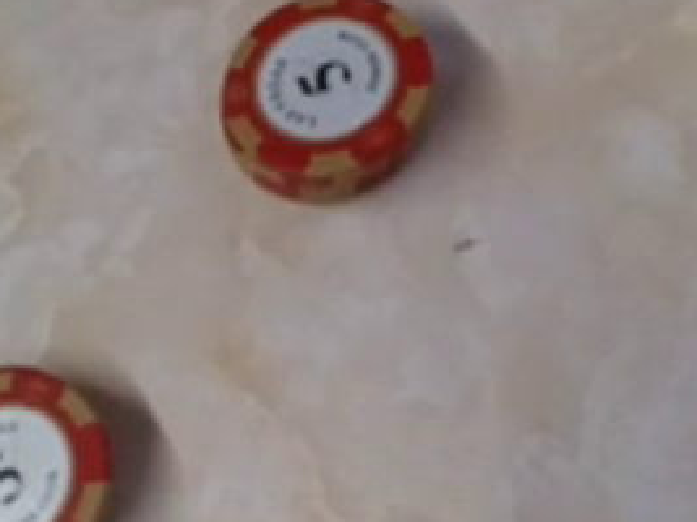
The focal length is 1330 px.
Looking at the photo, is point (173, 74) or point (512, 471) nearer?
point (512, 471)

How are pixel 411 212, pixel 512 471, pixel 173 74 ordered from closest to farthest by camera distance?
pixel 512 471, pixel 411 212, pixel 173 74

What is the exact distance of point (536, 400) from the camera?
0.229m

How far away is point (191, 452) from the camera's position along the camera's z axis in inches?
9.43

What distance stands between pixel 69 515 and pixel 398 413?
6.0 cm

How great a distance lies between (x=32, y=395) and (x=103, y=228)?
4.2 centimetres

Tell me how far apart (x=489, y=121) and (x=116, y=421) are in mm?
91

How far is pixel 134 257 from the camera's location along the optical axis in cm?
25.9

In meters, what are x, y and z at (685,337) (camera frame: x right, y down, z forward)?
(0.058, 0.013, 0.227)

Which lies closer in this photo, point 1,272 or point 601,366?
point 601,366

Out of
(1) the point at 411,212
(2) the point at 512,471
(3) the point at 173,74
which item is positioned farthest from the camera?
(3) the point at 173,74

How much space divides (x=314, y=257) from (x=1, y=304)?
0.065 metres

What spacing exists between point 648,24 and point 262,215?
0.084 metres

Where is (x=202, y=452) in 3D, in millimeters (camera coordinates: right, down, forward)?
(-26, 35, 239)

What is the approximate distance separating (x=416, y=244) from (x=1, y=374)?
0.263ft

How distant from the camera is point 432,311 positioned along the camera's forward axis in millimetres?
240

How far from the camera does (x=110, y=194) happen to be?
0.876 feet

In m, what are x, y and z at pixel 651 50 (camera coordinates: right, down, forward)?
(0.058, -0.040, 0.252)

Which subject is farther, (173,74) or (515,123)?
(173,74)

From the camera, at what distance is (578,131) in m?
0.248

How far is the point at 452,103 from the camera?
0.257 m

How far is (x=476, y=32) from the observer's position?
0.262 meters

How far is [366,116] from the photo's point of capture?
24.0 cm
